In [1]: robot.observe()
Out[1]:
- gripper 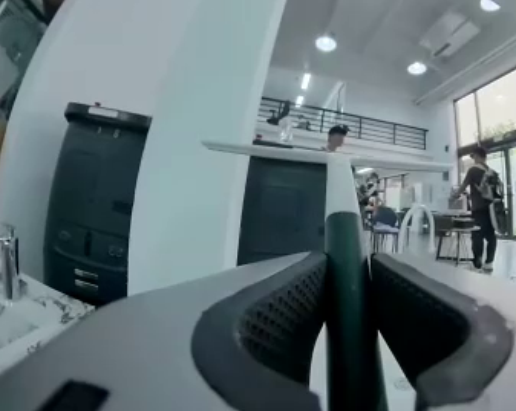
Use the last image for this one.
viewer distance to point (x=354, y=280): 0.3 ft
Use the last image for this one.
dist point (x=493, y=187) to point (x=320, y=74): 16.6 ft
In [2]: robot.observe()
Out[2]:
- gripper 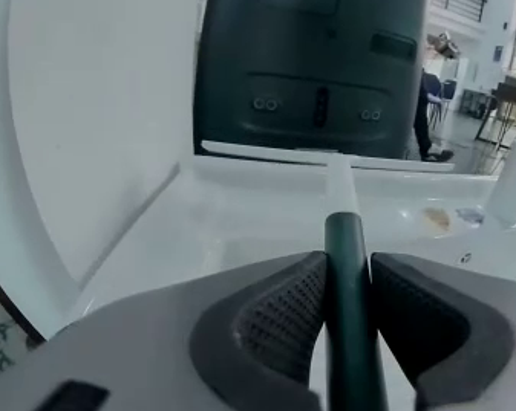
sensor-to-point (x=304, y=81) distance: 1.3 ft
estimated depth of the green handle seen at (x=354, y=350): 0.3 ft
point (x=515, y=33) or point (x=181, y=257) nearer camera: point (x=181, y=257)
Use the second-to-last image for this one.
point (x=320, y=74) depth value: 17.4 ft
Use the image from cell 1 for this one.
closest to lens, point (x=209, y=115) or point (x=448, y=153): point (x=209, y=115)
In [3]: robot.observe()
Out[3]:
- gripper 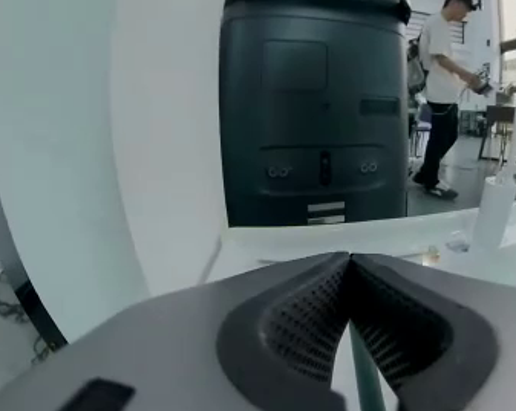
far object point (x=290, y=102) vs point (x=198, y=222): point (x=290, y=102)
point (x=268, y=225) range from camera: 2.0 ft
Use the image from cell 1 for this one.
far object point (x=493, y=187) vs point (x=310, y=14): point (x=310, y=14)
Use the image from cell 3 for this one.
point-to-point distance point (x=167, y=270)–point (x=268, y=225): 1.3 ft
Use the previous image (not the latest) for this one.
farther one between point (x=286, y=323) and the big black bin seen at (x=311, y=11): the big black bin seen at (x=311, y=11)
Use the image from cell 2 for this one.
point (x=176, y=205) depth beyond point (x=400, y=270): 0.6 ft
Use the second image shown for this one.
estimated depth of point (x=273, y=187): 0.9 ft
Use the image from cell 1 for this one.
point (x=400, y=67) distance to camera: 15.3 ft
